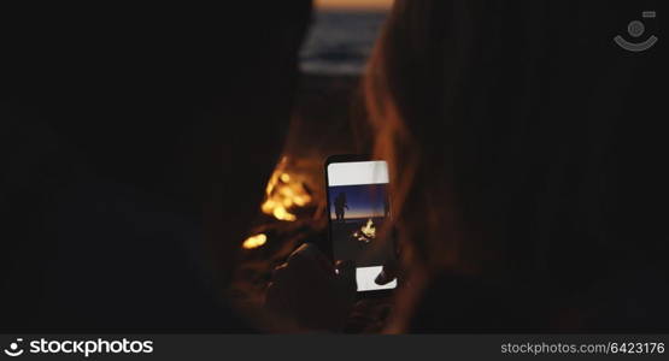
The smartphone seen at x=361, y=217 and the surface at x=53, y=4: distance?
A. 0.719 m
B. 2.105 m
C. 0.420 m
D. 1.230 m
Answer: C. 0.420 m
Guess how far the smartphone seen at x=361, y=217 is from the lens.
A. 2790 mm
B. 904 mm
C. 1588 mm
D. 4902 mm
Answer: B. 904 mm
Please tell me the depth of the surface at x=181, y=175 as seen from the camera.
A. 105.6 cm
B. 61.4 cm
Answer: B. 61.4 cm
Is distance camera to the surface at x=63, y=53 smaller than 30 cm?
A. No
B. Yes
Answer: A. No
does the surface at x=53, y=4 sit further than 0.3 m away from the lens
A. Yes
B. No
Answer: A. Yes
